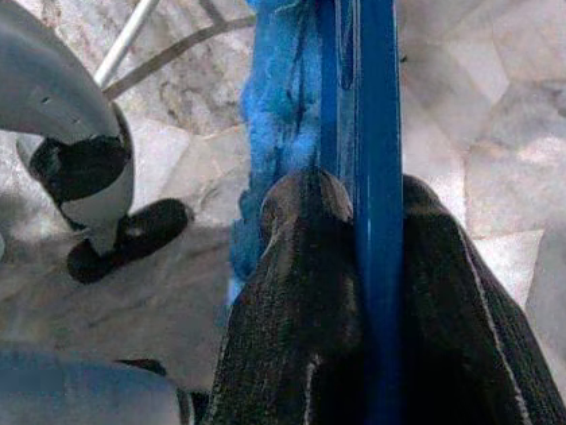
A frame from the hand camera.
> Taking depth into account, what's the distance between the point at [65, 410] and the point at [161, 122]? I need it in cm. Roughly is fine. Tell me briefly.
Taking depth into account, the point at [65, 410] and the point at [161, 122] are 67 cm apart.
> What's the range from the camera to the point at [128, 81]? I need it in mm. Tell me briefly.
The point at [128, 81] has a depth from the camera of 927 mm.
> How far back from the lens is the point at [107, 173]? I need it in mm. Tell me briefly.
In this image, the depth of the point at [107, 173] is roughly 530 mm.
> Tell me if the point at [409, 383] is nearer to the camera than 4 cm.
Nope.
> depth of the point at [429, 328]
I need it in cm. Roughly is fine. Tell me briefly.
The point at [429, 328] is at a depth of 6 cm.
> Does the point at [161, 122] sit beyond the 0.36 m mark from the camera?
Yep.
